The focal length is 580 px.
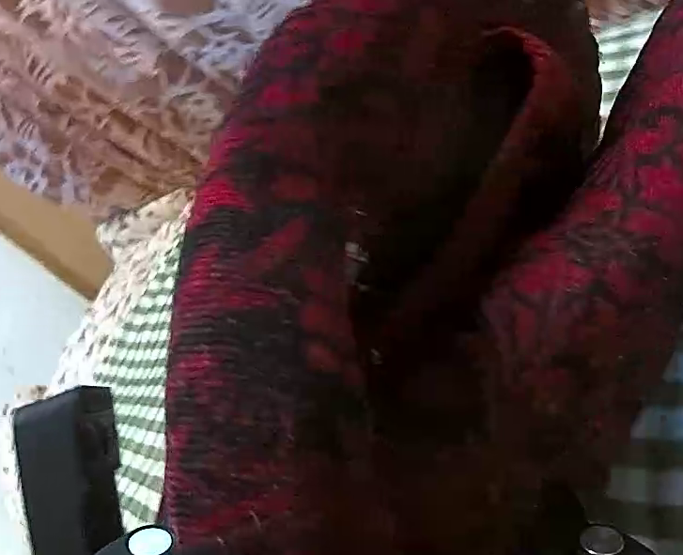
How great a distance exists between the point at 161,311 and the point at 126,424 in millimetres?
203

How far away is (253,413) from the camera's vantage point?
0.224 feet

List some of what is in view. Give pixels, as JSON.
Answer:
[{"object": "garment", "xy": [392, 272]}]

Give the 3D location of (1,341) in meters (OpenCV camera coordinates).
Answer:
(-1.174, 0.211, 1.740)

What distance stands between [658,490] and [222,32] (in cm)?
60.6

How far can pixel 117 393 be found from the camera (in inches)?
28.67

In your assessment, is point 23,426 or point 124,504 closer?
point 23,426

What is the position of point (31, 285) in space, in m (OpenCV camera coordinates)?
(-1.111, 0.021, 1.863)

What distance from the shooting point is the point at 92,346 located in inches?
38.63

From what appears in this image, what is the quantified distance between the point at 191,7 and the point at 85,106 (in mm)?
347

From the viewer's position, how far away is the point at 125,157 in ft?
3.118

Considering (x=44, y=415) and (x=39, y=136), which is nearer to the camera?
(x=44, y=415)

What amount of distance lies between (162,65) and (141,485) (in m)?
0.507

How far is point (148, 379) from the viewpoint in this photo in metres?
0.683

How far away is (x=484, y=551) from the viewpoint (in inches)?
3.09

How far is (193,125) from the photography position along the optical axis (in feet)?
2.565

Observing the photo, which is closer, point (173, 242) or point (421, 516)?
point (421, 516)

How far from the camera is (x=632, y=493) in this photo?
200mm
